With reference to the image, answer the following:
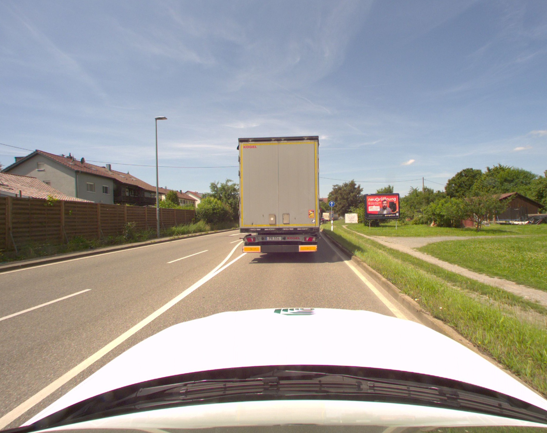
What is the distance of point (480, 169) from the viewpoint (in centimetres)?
5891

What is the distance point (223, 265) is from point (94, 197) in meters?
37.0

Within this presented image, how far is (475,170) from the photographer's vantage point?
57.4m

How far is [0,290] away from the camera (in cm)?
572

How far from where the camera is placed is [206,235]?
1987 centimetres

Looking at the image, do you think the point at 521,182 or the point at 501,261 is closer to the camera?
the point at 501,261

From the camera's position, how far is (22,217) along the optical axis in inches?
376

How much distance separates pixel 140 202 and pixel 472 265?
151 ft

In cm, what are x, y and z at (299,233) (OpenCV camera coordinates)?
(112, 68, 1018)

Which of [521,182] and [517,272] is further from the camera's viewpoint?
[521,182]

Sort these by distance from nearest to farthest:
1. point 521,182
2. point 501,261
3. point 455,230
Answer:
point 501,261
point 455,230
point 521,182

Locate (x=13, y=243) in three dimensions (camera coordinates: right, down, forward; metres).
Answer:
(-8.93, 0.91, 9.28)

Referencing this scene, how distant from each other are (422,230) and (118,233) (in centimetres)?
2579

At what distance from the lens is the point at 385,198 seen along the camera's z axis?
88.3ft

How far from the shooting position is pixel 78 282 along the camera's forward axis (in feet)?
20.2

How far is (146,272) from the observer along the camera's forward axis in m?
7.04

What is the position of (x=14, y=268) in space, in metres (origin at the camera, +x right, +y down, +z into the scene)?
(-7.63, 1.52, 7.95)

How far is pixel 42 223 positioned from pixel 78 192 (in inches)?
1126

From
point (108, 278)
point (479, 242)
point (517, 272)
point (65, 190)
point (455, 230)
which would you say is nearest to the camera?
point (108, 278)

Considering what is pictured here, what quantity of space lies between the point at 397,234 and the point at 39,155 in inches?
1700

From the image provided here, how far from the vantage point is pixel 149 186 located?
49.1 meters

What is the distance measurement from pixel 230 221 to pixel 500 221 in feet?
118

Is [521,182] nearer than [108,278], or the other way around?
[108,278]
